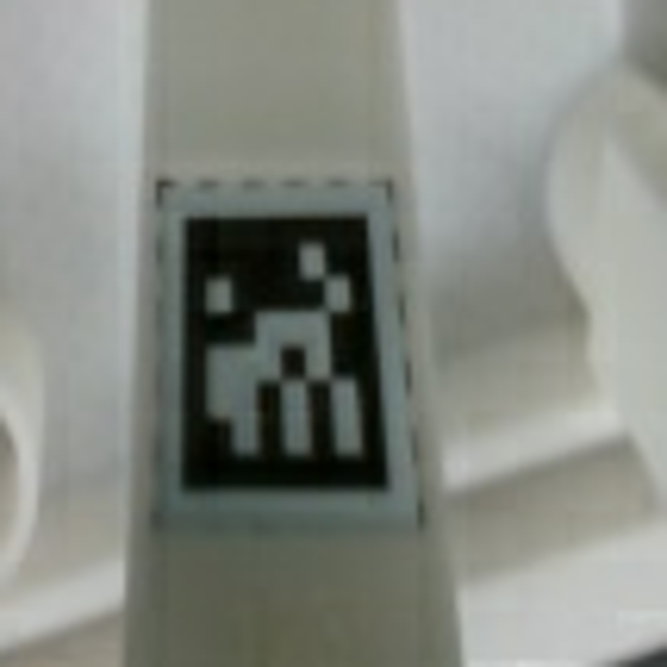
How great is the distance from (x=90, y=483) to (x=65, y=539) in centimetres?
1.1

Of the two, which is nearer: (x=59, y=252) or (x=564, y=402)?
(x=59, y=252)

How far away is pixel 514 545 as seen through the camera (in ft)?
0.83

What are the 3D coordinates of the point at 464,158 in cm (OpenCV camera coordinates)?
(3.3, -2.5, 25.2)

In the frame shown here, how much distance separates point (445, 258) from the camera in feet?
0.84

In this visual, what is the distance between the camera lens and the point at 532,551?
25.2 centimetres

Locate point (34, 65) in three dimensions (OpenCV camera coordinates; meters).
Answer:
(-0.069, -0.035, 0.222)

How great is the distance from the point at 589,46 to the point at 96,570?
14.3 centimetres

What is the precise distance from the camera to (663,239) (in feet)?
0.68

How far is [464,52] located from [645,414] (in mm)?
65

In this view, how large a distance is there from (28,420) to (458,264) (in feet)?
0.36

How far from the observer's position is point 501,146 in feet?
0.83

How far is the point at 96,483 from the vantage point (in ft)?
0.81

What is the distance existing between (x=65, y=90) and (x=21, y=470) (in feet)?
0.17

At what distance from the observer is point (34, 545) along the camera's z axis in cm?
24.1

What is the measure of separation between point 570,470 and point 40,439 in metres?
0.13

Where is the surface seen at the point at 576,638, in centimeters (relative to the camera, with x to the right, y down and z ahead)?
(6.1, 4.3, 25.9)

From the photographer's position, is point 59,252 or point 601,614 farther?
point 601,614

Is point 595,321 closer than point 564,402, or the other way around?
point 595,321

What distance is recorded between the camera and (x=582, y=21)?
0.25 meters

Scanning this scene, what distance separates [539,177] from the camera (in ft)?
0.84
